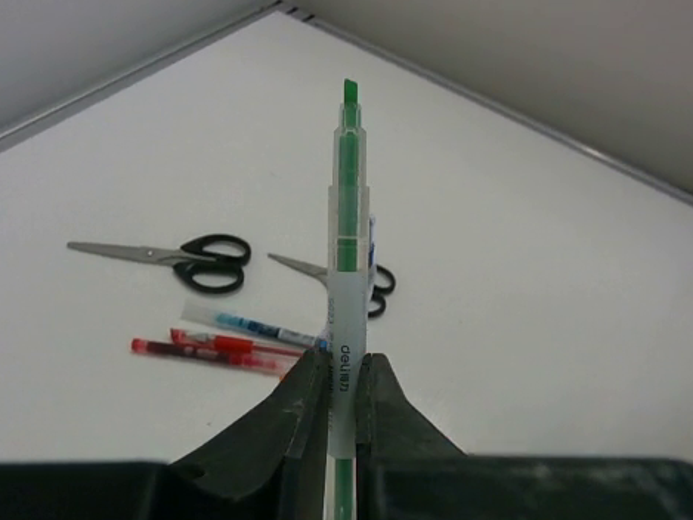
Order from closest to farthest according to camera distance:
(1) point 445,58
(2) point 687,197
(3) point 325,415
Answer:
(3) point 325,415 → (2) point 687,197 → (1) point 445,58

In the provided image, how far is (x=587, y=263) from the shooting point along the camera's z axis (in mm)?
556

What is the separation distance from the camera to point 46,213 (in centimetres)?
52.8

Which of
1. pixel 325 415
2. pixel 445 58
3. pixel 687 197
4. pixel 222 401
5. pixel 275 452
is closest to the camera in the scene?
pixel 275 452

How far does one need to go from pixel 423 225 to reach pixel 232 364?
235 mm

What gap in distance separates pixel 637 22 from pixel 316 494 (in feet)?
2.297

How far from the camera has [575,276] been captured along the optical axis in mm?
543

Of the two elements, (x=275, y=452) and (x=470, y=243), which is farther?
(x=470, y=243)

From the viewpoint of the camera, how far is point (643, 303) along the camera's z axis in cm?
52.9

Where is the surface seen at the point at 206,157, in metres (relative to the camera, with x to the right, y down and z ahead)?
(-0.143, -0.104, 0.602)

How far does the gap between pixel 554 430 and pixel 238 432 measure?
39.6 centimetres

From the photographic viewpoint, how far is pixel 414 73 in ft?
2.484

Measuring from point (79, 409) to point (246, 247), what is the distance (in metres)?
0.189

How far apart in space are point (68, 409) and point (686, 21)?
697 mm

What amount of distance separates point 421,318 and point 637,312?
0.207 meters

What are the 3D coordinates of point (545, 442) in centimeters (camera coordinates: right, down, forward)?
(15.1, 13.8, 42.3)

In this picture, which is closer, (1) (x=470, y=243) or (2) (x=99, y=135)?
(1) (x=470, y=243)

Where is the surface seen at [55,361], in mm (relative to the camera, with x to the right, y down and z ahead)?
(-217, 76, 430)

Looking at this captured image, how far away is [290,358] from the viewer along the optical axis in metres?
0.450

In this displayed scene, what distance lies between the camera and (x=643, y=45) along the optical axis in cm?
65.3

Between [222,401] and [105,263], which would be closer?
[222,401]

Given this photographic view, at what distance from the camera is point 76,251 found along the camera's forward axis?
50.1cm

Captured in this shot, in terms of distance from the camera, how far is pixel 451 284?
1.705ft
